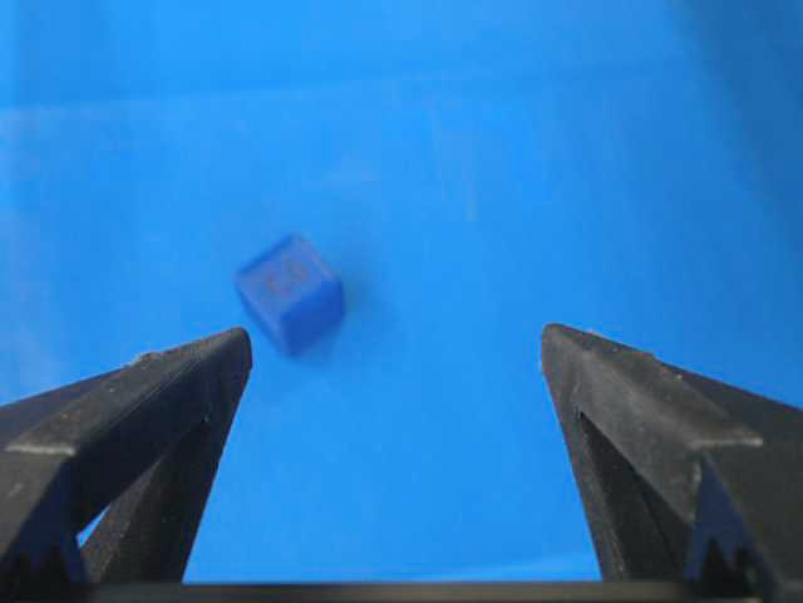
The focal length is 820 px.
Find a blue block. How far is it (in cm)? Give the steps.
Pixel: (289, 288)
Edges: (264, 255), (323, 332)
Size in pixels = sqrt((323 - 264)^2 + (332 - 255)^2) = 97 px
True size: about 4.9 cm
Depth = focal length * true size / size in pixels = 820 * 4.9 / 97 = 41.4 cm
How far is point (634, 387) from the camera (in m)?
0.115
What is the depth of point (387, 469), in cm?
39.5
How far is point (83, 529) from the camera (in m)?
0.093
